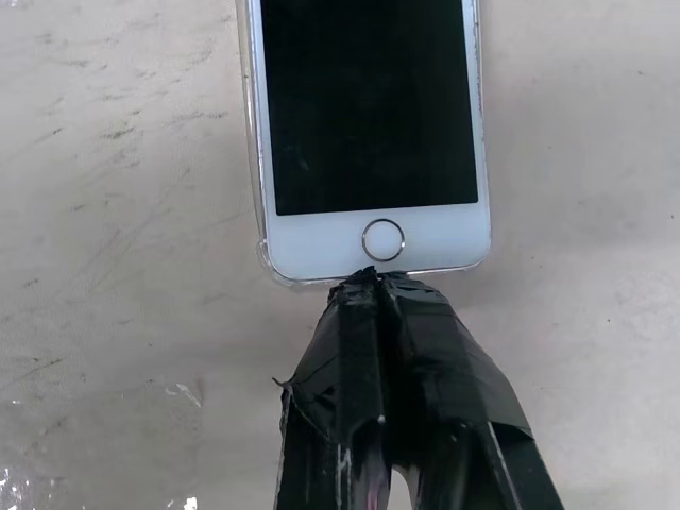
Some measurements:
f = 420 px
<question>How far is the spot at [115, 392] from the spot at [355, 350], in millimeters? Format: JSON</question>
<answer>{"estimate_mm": 77}</answer>
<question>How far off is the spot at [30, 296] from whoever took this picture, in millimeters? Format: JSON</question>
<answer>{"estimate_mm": 105}</answer>
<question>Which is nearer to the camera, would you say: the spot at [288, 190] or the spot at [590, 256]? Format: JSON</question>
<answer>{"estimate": "spot at [288, 190]"}</answer>
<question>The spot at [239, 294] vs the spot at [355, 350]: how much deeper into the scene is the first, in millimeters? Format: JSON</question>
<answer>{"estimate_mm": 44}</answer>
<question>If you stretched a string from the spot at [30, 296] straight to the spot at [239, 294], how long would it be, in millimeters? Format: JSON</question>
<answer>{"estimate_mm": 52}</answer>
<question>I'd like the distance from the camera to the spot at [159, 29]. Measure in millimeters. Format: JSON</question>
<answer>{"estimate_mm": 104}</answer>
